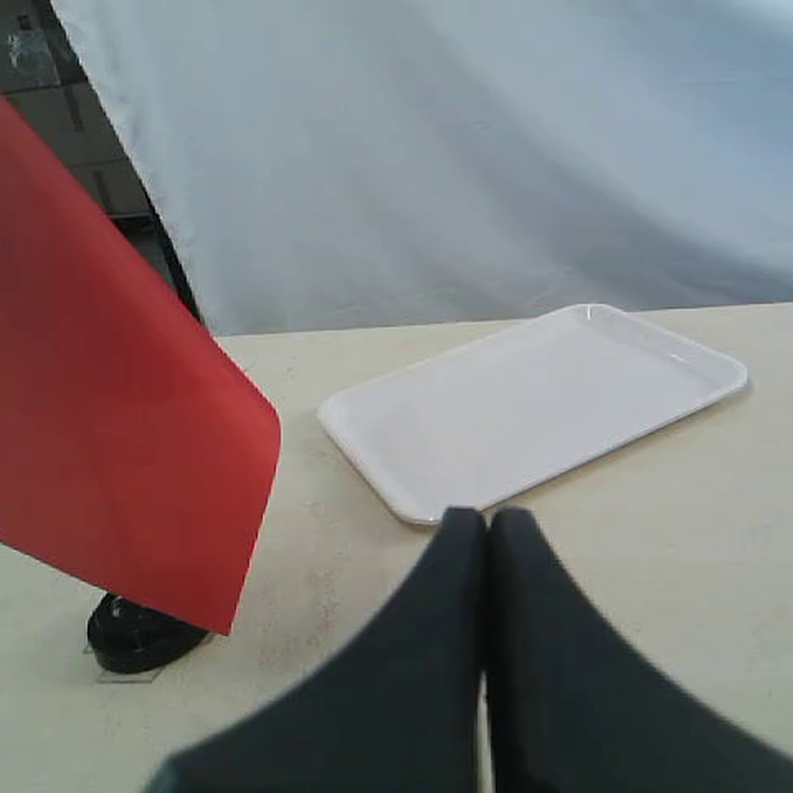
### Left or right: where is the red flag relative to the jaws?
left

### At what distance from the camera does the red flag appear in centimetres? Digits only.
35.5

